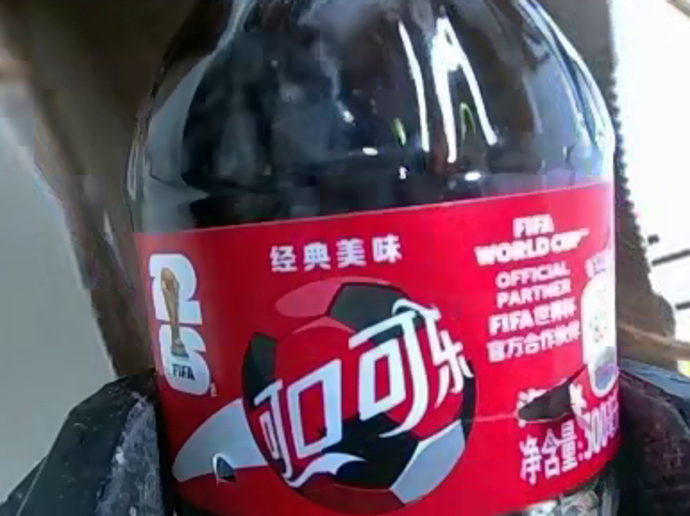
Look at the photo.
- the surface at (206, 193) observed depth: 73 millimeters
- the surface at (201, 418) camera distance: 75 millimeters
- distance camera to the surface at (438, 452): 67 millimeters
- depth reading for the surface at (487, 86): 73 millimeters
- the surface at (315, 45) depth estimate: 74 millimeters
